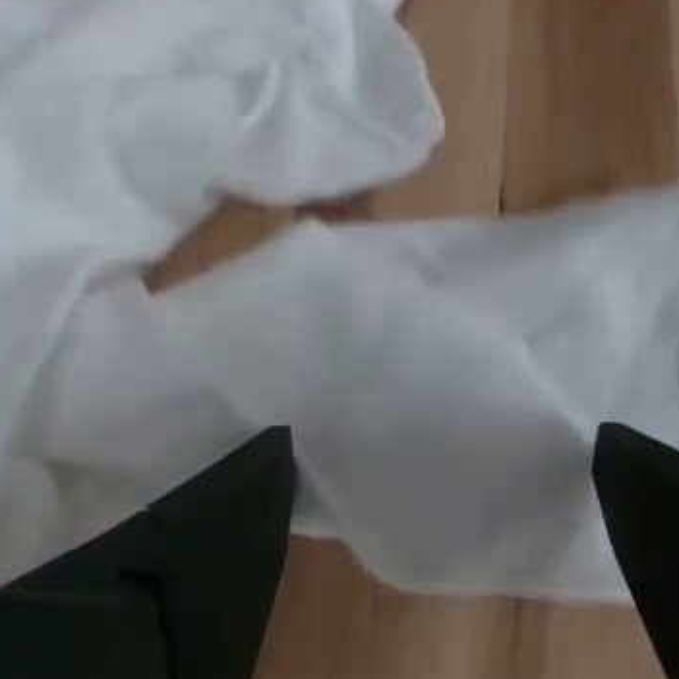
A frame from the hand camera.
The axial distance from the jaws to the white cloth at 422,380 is 0.4 inches.
